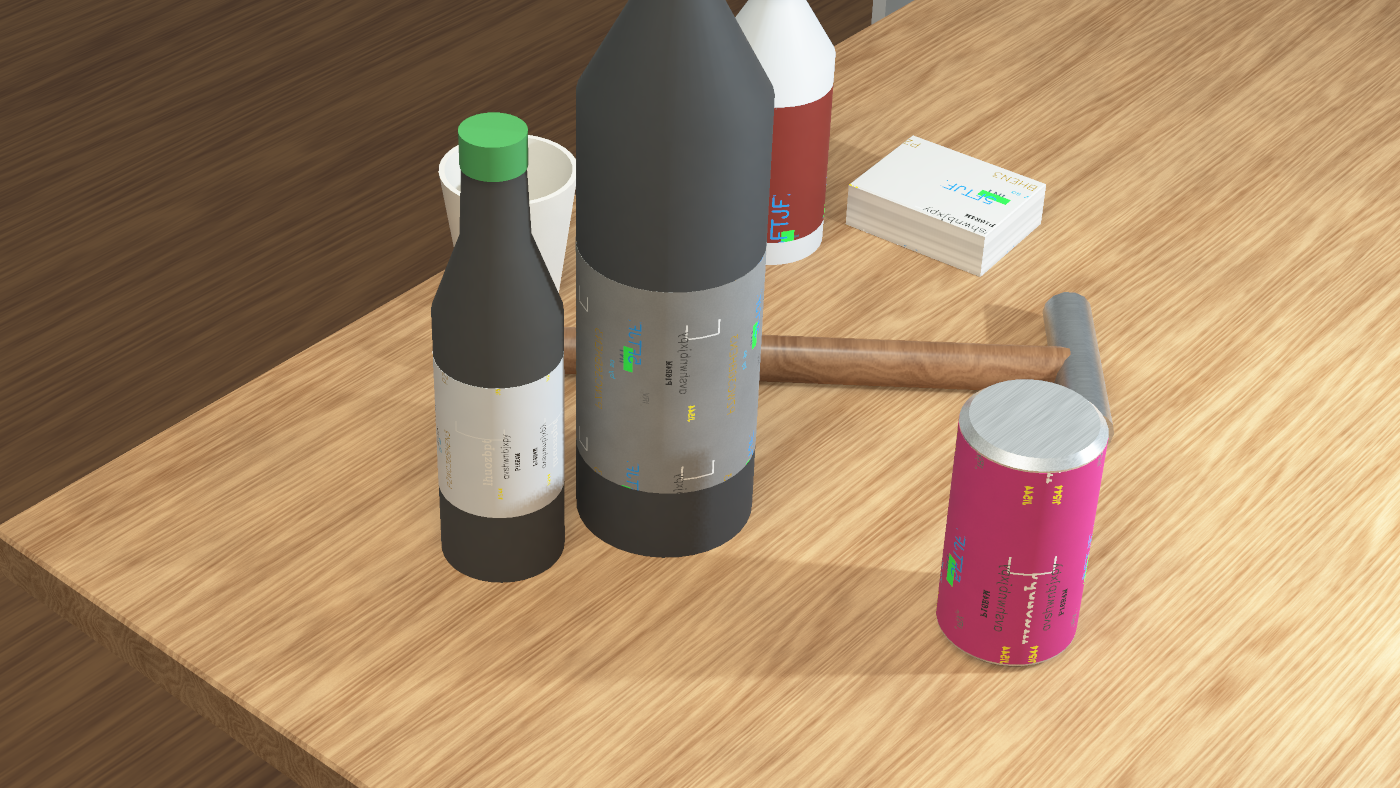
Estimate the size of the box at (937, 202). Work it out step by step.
Real span ≈ 10.2 cm
Endpoints: (861, 175), (1026, 235)
Apparent span = √((1026 − 861)² + (235 − 175)²) = 176 px
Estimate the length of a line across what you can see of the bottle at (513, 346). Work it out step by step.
Real span ≈ 5.8 cm
Endpoints: (433, 348), (563, 346)
Apparent span = √((563 − 433)² + (348 − 346)²) = 130 px
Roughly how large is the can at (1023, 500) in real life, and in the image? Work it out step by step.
Real span ≈ 13.4 cm
Endpoints: (1003, 665), (1039, 380)
Apparent span = √((1039 − 1003)² + (665 − 380)²) = 287 px
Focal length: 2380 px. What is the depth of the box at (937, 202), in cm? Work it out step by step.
Distance = focal length × real span / apparent span = 2380 × 10.2 / 176 = 137.9 cm
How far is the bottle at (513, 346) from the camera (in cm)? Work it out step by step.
Distance = focal length × real span / apparent span = 2380 × 5.8 / 130 = 106.2 cm
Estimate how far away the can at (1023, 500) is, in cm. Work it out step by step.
Distance = focal length × real span / apparent span = 2380 × 13.4 / 287 = 111.1 cm
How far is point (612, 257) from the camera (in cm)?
106.2
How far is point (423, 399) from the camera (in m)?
1.252
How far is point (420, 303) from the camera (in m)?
1.324
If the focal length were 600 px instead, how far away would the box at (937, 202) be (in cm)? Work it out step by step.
Distance = focal length × real span / apparent span = 600 × 10.2 / 176 = 34.8 cm
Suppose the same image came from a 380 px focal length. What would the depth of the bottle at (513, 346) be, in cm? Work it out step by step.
Distance = focal length × real span / apparent span = 380 × 5.8 / 130 = 17.0 cm
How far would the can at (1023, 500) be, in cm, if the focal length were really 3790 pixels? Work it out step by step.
Distance = focal length × real span / apparent span = 3790 × 13.4 / 287 = 177.0 cm
